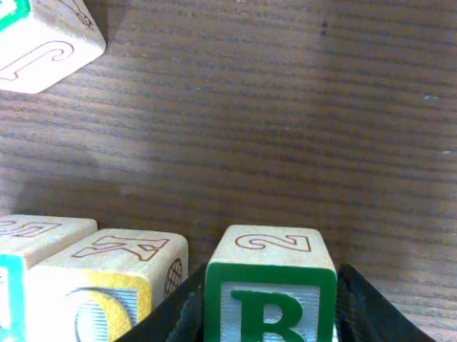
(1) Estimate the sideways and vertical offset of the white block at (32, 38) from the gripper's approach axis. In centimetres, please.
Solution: Go 5.5cm to the left and 6.9cm up.
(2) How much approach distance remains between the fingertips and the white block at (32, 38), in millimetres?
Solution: About 7mm along the axis.
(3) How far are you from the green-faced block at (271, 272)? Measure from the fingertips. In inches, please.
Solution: Roughly 1.1in.
